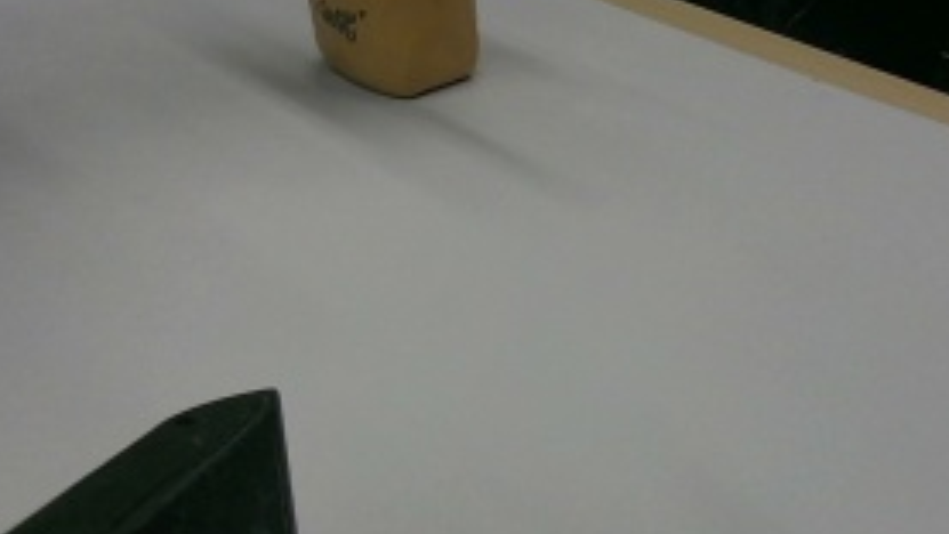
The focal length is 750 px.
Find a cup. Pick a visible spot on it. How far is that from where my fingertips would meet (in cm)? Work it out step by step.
Where the fingertips would meet: pixel (647, 412), depth: about 11.2 cm
Cup: pixel (392, 18), depth: about 33.2 cm
Forward = object depth - fingertip depth = 33.2 - 11.2 = 22.0 cm
Right of the fingertips: about -9.7 cm
Down from the fingertips: about -16.3 cm
Distance = sqrt(forward^2 + right^2 + down^2) = sqrt(22.0^2 + (-9.7)^2 + (-16.3)^2) = 29.0 cm
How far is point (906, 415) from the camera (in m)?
0.225
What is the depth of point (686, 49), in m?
0.436
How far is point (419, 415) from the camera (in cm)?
21.2
